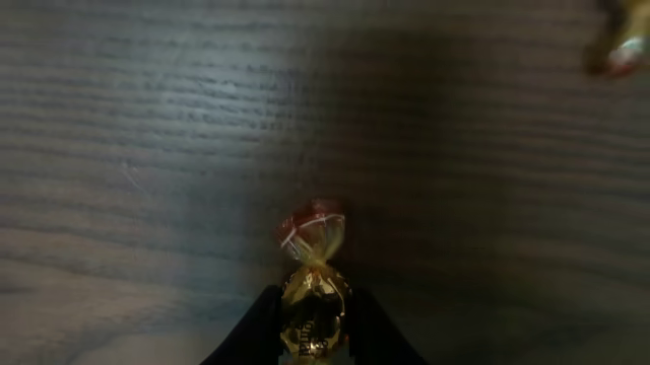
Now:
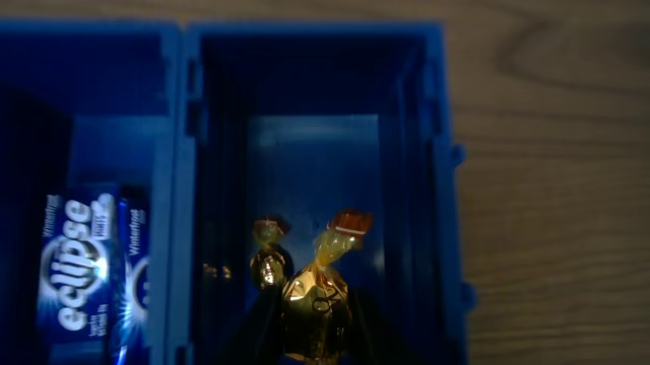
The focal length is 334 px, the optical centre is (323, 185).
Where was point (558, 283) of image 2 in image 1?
out of view
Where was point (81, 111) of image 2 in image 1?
out of view
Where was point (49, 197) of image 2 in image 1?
out of view
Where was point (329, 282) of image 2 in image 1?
moved
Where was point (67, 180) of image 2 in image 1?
out of view
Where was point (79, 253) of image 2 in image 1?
out of view
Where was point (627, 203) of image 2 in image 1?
out of view
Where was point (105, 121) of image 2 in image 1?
out of view
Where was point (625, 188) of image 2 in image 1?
out of view
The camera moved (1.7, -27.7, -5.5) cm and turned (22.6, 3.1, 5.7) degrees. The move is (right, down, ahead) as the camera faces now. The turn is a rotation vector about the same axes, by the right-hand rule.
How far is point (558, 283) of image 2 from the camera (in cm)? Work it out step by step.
Match in image 1: out of view, so can't triangulate
Depth ≈ 19.7 cm
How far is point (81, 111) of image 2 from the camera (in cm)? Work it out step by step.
Match in image 1: out of view, so can't triangulate
Depth ≈ 19.0 cm
